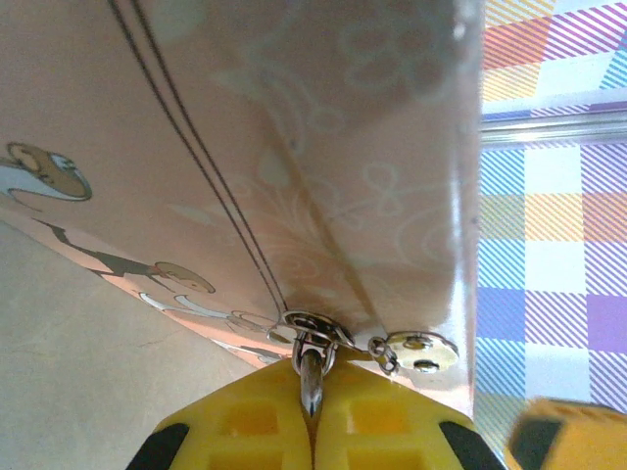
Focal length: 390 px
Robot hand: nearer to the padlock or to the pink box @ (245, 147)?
the padlock
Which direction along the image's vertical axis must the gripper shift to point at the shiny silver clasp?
up
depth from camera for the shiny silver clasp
8.4 centimetres
